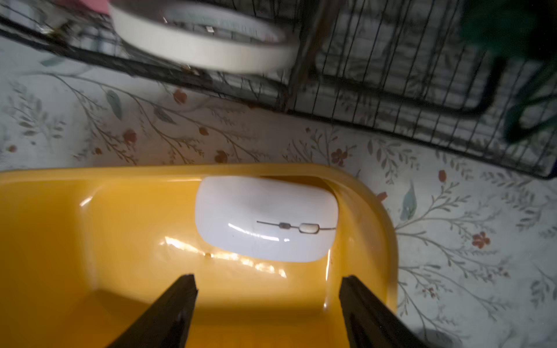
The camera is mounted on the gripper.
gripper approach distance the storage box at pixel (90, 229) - 0.067m
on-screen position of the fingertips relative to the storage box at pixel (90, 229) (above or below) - below
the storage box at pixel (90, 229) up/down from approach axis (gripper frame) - down by 0.031m
